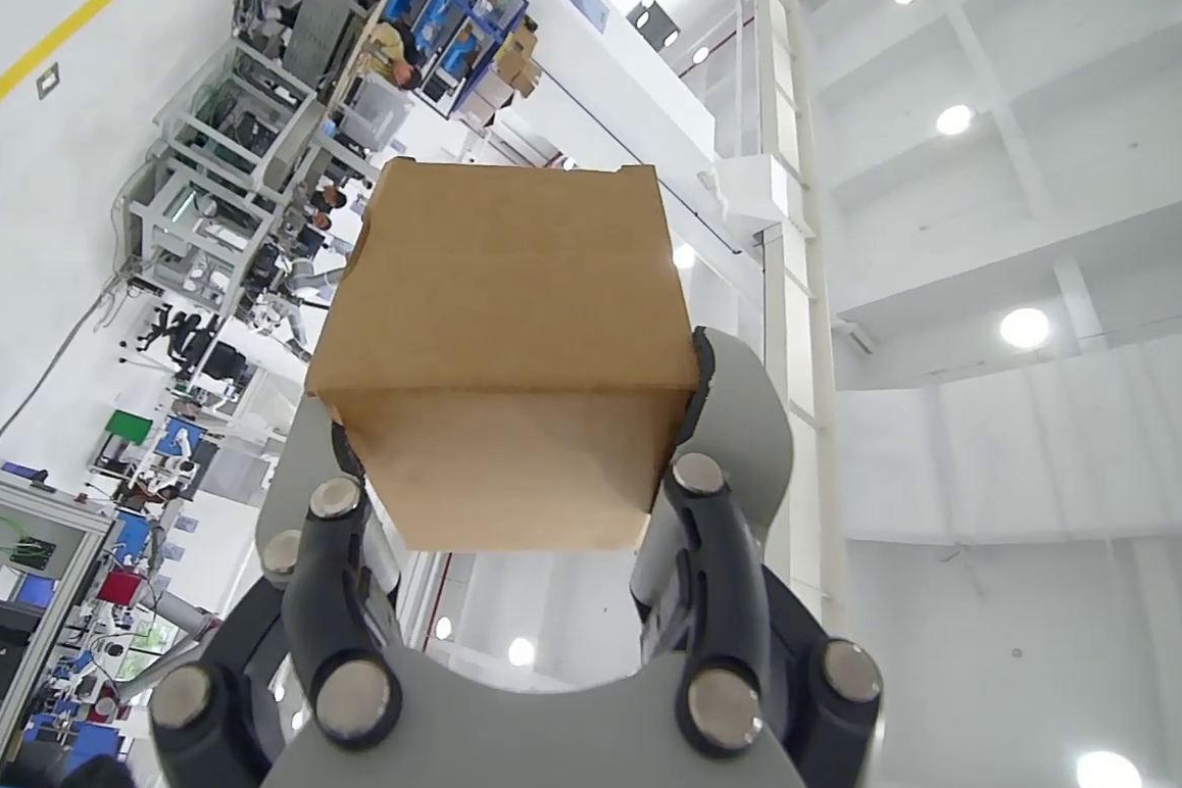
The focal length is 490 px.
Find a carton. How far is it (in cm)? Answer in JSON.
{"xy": [496, 287], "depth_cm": 11.3}
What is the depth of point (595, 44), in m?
4.25
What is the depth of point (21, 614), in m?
2.35
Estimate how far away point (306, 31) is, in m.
3.21
